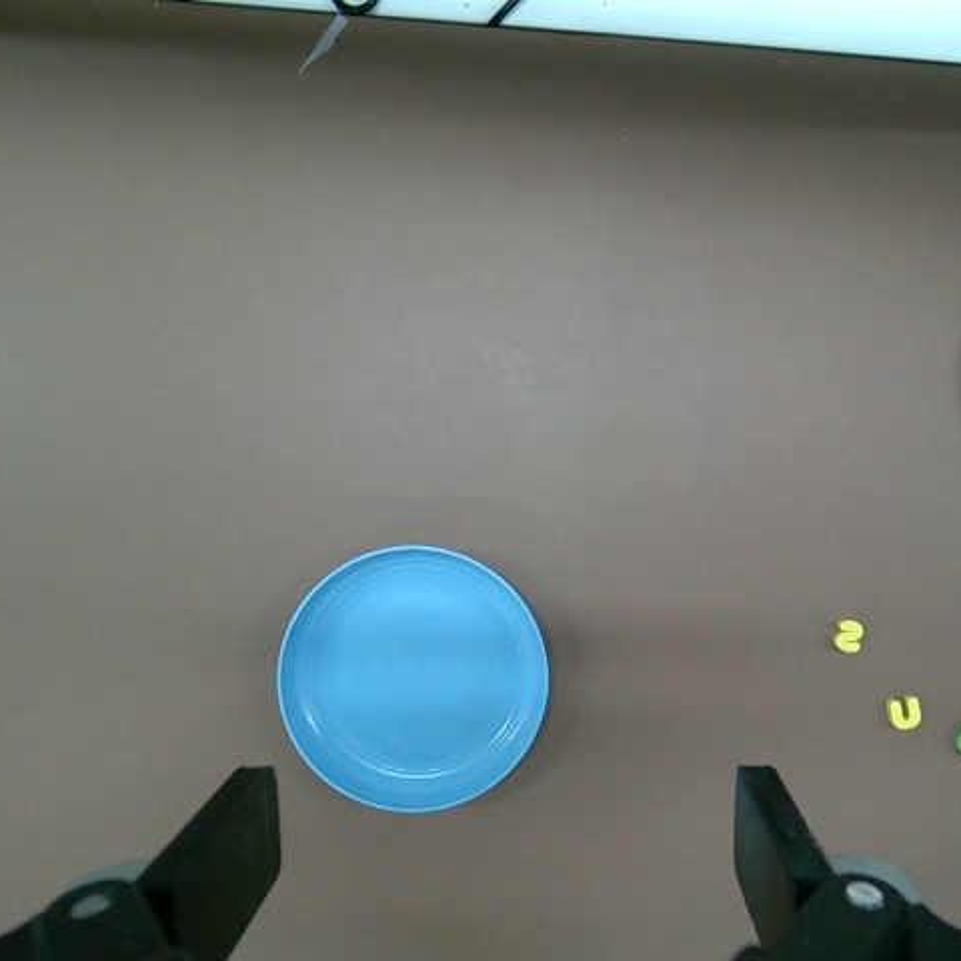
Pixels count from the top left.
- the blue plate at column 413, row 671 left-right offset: 4.0 inches to the left
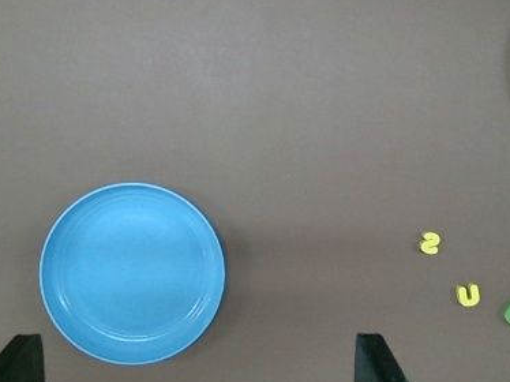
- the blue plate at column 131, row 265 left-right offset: 4.1 inches to the left
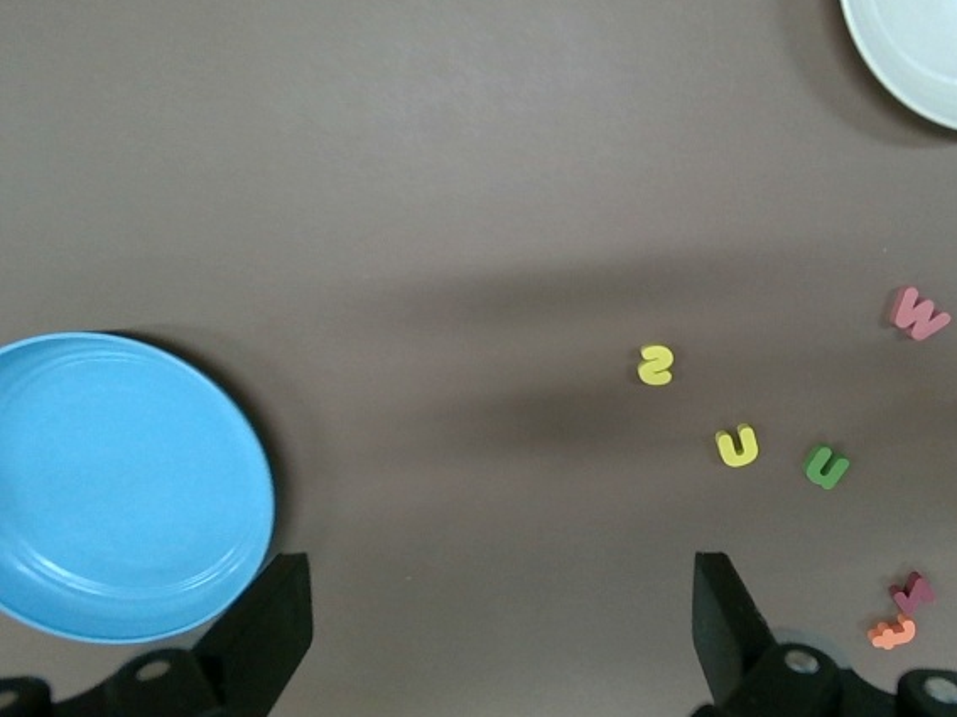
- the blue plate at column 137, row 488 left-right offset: 9.5 inches to the left
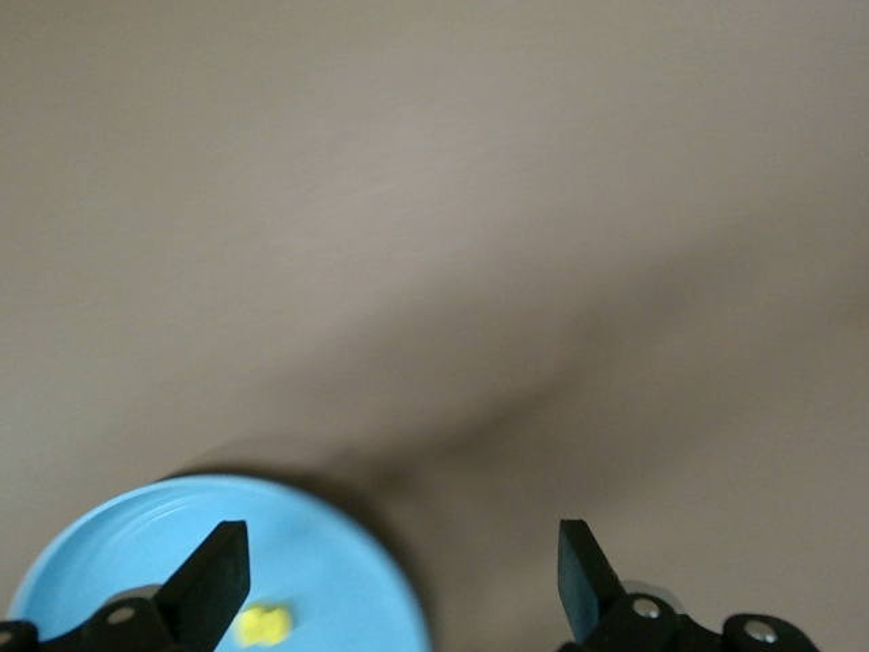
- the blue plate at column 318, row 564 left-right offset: 2.0 inches to the left
